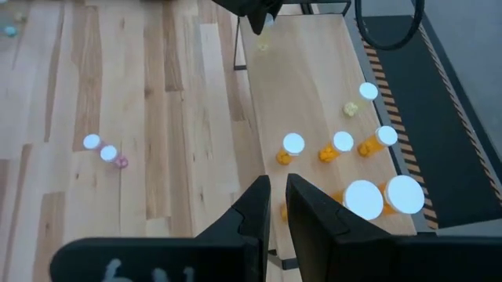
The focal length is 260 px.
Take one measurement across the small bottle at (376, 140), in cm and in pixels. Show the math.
True size ≈ 6.0 cm
Endpoints: (358, 150), (395, 131)
Size in the image = sqrt((395 - 358)^2 + (150 - 131)^2) = 42 px
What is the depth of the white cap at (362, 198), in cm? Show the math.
True size ≈ 4.4 cm
Endpoints: (347, 188), (381, 210)
Size in the image = sqrt((381 - 347)^2 + (210 - 188)^2) = 40 px
Distance from the camera = focal length * true size / size in the image = 260 * 4.4 / 40 = 28.6 cm
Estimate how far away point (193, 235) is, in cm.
45.5
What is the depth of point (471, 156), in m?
1.527
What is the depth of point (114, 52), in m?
0.567
